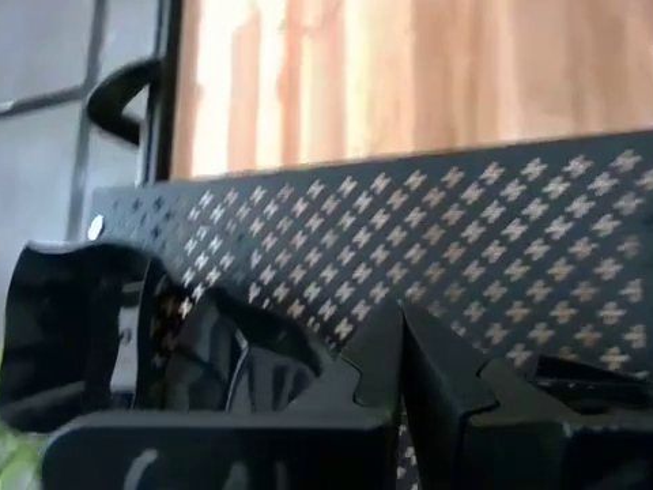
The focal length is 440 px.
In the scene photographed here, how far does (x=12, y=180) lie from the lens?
2.041 meters

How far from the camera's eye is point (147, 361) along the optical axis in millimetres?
193

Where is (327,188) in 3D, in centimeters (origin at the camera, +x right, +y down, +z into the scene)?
(0.1, -2.6, 20.8)

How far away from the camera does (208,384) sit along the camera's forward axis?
0.634 feet

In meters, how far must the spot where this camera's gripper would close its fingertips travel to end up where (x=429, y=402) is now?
0.033

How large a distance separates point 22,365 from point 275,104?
0.281 metres

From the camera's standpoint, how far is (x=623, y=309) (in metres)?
0.147

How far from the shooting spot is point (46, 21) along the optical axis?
7.102ft

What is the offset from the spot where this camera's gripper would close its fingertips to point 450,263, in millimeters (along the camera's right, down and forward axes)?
(31, -13, 69)

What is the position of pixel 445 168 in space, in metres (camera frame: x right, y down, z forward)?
(0.051, -0.033, 0.185)

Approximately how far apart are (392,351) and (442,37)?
0.341 metres

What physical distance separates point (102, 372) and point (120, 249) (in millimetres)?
78

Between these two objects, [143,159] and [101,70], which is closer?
[143,159]

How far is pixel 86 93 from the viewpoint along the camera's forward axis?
1.940m

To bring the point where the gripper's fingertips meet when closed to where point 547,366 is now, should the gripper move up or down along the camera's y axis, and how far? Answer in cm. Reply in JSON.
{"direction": "down", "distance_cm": 2.3}

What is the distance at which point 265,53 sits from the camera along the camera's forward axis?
1.396 ft

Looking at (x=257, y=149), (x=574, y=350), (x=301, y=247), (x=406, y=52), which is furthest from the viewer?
(x=257, y=149)

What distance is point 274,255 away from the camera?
0.215 m

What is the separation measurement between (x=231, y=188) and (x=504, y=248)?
0.452 ft

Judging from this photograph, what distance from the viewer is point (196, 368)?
0.193 m

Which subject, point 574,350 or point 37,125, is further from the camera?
point 37,125

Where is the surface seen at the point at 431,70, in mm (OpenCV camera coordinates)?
(85, -140, 348)

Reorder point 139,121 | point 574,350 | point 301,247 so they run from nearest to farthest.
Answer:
point 574,350, point 301,247, point 139,121

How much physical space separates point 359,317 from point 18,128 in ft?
7.943

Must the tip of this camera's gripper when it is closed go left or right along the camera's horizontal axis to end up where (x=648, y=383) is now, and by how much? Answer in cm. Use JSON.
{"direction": "right", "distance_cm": 8.8}

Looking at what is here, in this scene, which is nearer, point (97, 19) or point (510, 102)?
point (510, 102)

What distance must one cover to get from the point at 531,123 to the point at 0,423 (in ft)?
1.164
